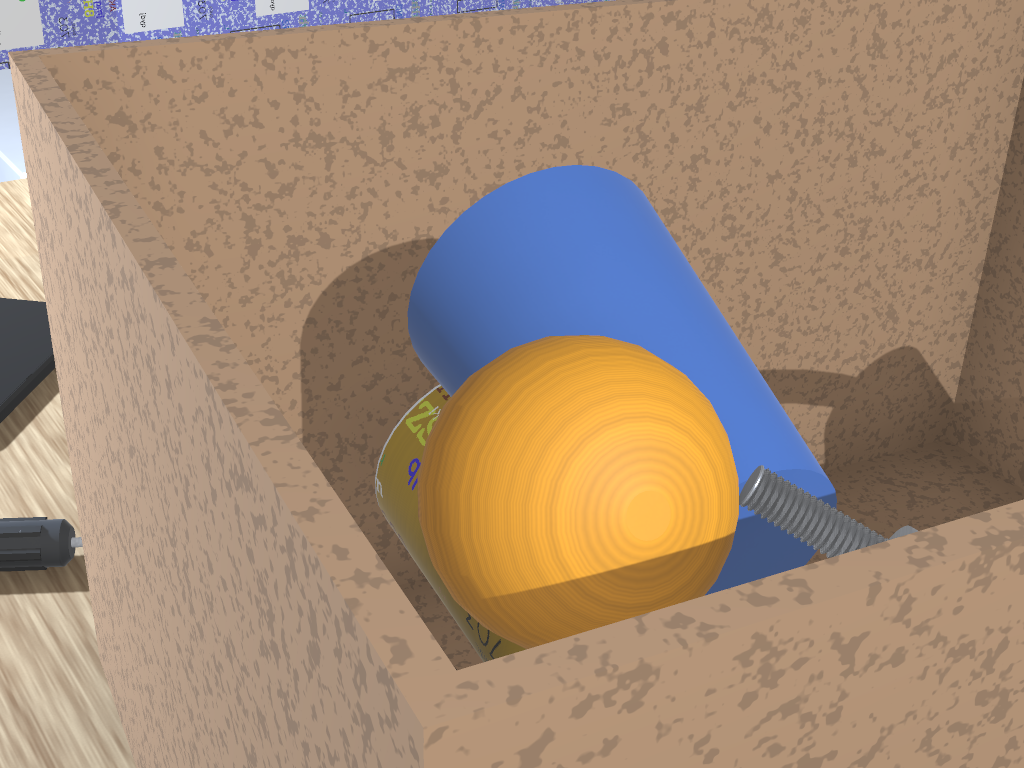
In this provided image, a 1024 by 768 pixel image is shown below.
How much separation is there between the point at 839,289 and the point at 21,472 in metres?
0.363

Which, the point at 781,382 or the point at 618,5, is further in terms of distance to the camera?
the point at 781,382

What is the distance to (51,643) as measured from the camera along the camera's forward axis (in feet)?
1.608

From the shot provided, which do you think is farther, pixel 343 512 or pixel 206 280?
pixel 206 280

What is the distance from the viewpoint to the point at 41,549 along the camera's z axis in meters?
0.518

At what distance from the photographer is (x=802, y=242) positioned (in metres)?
0.538

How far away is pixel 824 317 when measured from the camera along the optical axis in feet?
1.844

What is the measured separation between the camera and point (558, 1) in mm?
3953

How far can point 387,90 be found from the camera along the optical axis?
42.8cm

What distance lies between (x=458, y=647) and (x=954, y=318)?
274mm

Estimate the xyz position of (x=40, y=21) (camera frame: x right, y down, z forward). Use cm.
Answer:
(-107.9, -83.0, 306.3)

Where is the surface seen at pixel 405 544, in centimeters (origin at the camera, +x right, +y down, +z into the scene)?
(-3.4, 5.2, 43.2)

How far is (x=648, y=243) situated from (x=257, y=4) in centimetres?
322.2

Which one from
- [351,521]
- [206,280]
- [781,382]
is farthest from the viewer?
[781,382]

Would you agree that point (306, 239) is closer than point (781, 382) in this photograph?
Yes

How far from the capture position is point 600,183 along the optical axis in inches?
14.65

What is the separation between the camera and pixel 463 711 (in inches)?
5.77

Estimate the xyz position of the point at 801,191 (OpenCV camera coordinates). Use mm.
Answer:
(114, -76, 525)

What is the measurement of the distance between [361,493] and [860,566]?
0.338 m

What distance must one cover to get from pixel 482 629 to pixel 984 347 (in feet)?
1.049

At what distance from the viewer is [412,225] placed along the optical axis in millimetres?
454

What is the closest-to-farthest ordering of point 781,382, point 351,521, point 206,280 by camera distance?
point 351,521 < point 206,280 < point 781,382

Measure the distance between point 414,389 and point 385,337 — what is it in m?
0.026
